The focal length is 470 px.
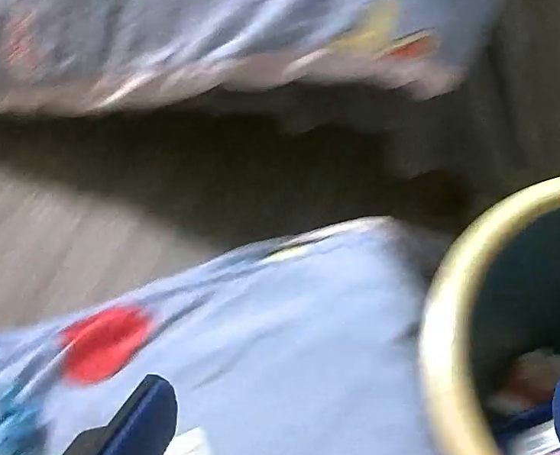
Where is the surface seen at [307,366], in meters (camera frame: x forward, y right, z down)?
(0.288, 0.016, 0.087)

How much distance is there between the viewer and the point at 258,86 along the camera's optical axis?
0.435 meters

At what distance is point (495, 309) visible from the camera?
0.322 m

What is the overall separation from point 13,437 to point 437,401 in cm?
31.1

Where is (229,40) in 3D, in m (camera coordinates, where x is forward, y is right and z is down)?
(0.430, -0.054, -0.180)

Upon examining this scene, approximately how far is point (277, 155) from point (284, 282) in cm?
48.0

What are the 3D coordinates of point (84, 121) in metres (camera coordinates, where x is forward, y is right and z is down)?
(1.096, -0.500, -0.266)

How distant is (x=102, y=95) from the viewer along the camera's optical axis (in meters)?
0.660

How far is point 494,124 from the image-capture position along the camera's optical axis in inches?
17.21

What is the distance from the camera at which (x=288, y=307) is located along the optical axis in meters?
0.317

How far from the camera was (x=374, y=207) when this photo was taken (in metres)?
0.652

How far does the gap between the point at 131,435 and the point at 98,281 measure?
0.713 m

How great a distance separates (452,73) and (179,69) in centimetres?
33.2

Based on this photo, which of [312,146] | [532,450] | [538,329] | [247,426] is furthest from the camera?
[312,146]

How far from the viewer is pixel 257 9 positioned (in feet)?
1.282

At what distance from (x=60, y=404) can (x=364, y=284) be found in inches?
10.30

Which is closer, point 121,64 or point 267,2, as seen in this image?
point 267,2

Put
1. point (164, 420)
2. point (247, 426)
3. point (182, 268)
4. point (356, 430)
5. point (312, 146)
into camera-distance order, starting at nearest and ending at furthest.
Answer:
point (164, 420), point (356, 430), point (247, 426), point (182, 268), point (312, 146)

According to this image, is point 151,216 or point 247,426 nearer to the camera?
point 247,426

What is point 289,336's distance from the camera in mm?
304

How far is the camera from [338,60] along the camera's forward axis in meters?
0.315

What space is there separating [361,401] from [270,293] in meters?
0.102

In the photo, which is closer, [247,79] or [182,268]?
[247,79]
